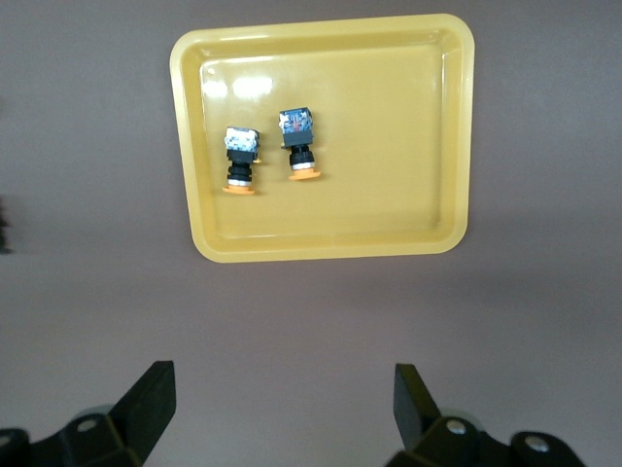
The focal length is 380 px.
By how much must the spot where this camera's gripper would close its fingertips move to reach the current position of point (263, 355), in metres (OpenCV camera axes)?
(-0.058, 0.108, 0.361)

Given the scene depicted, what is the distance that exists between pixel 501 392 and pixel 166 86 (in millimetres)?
598

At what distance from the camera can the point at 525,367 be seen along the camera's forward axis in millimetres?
513

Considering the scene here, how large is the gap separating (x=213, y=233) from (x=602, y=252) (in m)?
0.494

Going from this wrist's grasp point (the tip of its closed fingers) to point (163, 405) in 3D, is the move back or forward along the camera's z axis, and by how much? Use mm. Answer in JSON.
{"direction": "back", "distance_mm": 25}

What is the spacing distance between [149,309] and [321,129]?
1.098ft

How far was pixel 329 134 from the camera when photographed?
0.454 m

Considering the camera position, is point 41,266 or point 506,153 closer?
point 506,153

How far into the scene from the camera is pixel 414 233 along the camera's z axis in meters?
0.473

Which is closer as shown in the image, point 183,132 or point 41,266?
point 183,132

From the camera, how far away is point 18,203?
1.598 ft

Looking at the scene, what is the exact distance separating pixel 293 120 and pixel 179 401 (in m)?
0.430

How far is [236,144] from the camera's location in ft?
1.410

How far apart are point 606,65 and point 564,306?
11.61 inches

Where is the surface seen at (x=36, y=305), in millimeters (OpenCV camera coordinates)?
(-387, 99, 520)

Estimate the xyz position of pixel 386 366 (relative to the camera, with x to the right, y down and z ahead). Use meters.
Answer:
(0.101, 0.182, 0.521)

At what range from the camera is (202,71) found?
17.34 inches

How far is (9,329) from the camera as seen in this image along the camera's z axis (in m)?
0.530

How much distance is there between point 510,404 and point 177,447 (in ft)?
1.620

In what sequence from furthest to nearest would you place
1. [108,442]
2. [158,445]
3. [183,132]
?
[158,445], [183,132], [108,442]

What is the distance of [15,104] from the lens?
0.457 metres

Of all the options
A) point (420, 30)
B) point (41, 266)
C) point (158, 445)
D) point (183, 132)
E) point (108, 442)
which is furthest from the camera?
point (158, 445)

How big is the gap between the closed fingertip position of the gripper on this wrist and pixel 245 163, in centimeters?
31.8

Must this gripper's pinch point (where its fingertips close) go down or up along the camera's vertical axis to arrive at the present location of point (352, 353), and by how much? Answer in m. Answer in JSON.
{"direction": "down", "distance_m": 0.104}

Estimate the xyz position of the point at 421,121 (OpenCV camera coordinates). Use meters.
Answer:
(0.128, -0.135, 0.446)

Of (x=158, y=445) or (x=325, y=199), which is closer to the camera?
(x=325, y=199)

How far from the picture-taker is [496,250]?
0.478m
